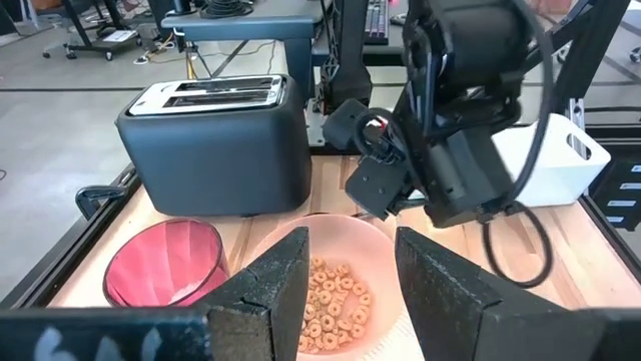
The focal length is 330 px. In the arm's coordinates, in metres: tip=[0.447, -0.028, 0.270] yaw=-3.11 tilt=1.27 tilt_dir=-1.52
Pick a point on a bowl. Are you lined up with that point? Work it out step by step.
Bowl: at (326, 291)
Where the gripper would land, going straight down: below the picture
Error right in the picture ≈ -0.021 m
Error up in the picture ≈ 0.155 m
Picture right, in the arm's axes = (cos(yaw), sin(yaw)) = (cos(-3.11), sin(-3.11)) = (-1.000, -0.032)
Picture up, in the arm's axes = (-sin(yaw), cos(yaw)) = (0.032, -1.000)
Move = error right · picture right + error up · picture up = -0.021 · (-1.000, -0.032) + 0.155 · (0.032, -1.000) = (0.026, -0.154) m
New position = tip + move = (0.447, -0.028) + (0.026, -0.154) = (0.473, -0.182) m
Distance to move = √(0.026² + (-0.154)²) = 0.156 m
Lined up (within 0.02 m)? 0.156 ≥ 0.02, so no
